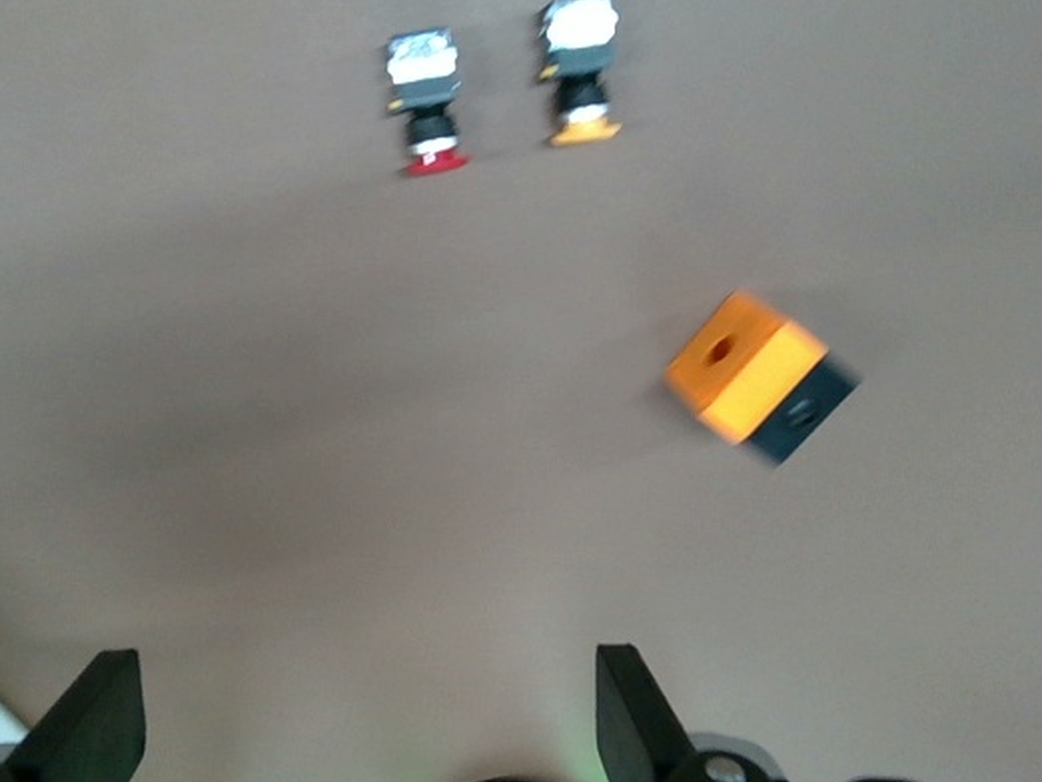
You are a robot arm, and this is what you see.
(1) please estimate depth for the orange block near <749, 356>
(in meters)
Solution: 0.453 m
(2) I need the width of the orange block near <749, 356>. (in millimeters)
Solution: 76 mm
